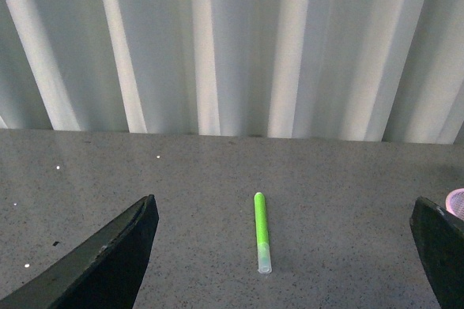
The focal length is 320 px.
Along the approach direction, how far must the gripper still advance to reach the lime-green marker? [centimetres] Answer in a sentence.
In the pointing direction, the distance still to close between the jaws and the lime-green marker is 26cm.

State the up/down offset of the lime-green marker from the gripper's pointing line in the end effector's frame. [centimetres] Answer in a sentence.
In end-effector coordinates, the vertical delta from the gripper's pointing axis to the lime-green marker is 25cm down.

